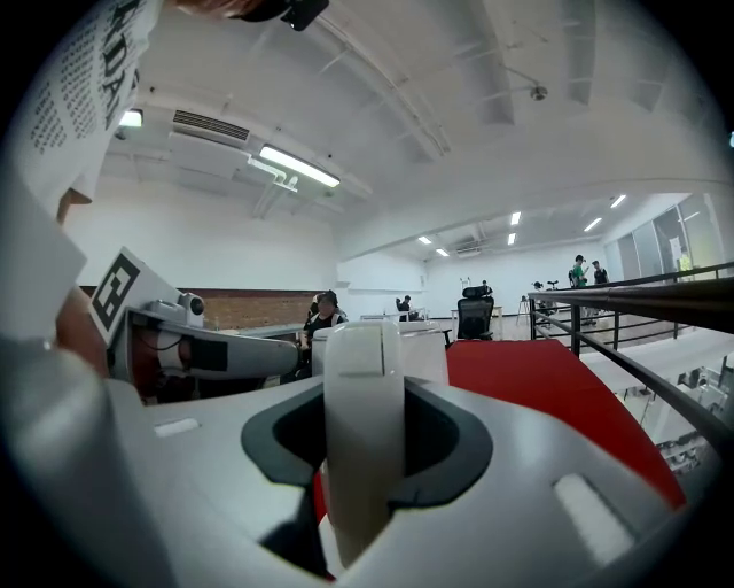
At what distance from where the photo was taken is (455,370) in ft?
1.942

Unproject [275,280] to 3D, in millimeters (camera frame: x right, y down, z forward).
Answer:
(-1694, -204, 2843)

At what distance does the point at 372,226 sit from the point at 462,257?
12.368 feet

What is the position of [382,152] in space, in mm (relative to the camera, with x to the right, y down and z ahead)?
(174, -2102, 2169)

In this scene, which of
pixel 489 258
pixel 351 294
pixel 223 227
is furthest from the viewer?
pixel 489 258

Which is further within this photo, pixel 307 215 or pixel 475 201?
pixel 307 215

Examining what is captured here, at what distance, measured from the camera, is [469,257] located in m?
5.353

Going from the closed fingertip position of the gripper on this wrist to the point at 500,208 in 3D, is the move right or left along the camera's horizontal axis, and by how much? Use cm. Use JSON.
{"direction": "right", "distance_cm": 170.2}

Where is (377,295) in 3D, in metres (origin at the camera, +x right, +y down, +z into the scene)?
(0.201, 0.100, 4.885)

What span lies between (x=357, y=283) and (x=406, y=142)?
10.157 ft

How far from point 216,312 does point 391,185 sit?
3587 millimetres

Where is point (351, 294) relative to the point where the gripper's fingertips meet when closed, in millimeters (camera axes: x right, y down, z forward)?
(-465, 5, 4078)

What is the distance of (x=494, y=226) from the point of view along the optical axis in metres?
4.307

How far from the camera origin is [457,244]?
5.341 metres

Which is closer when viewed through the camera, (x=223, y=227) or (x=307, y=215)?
(x=223, y=227)

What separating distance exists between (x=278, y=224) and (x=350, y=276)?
1.963 metres

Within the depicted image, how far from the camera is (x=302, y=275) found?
3.240 meters

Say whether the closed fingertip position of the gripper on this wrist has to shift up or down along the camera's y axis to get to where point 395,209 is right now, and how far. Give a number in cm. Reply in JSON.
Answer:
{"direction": "up", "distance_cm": 148.1}

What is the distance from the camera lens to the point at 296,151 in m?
1.856

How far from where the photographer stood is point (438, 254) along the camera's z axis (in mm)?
5631

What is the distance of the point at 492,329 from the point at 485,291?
8.996 feet

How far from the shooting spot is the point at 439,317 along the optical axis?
556.7 cm

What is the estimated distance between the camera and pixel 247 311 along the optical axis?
246.7 centimetres

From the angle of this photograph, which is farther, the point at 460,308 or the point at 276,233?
the point at 276,233

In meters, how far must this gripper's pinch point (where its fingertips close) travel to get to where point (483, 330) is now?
2.103

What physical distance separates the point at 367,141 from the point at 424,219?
1.425 metres

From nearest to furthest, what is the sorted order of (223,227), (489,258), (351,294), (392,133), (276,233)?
(392,133)
(223,227)
(276,233)
(351,294)
(489,258)
